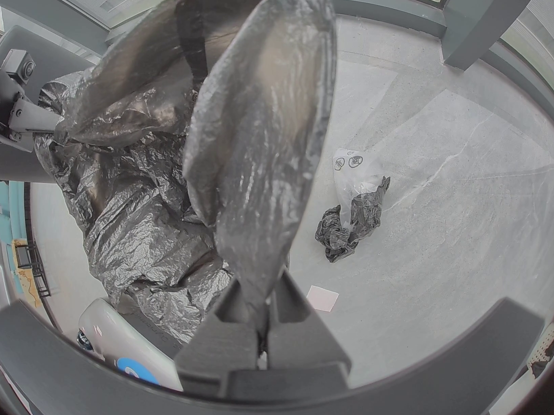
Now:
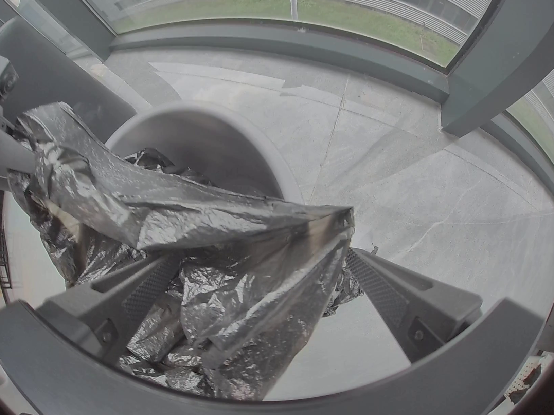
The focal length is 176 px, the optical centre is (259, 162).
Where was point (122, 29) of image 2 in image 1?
[114, 22]
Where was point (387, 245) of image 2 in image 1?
[400, 180]
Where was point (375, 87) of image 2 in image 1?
[370, 27]
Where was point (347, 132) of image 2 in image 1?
[346, 71]
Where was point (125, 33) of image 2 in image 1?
[117, 25]
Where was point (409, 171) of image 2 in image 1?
[415, 103]
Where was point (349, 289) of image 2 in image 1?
[364, 220]
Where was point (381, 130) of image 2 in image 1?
[381, 66]
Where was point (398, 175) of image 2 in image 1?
[404, 108]
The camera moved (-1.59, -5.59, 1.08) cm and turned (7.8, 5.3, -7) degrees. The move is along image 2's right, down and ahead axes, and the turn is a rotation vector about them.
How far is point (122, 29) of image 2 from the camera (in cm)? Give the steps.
In image 1: (114, 22)
Lens distortion: too large to triangulate
Depth ≈ 61.0 cm
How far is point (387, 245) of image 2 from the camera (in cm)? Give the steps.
In image 1: (400, 180)
Lens distortion: too large to triangulate
Depth ≈ 25.9 cm
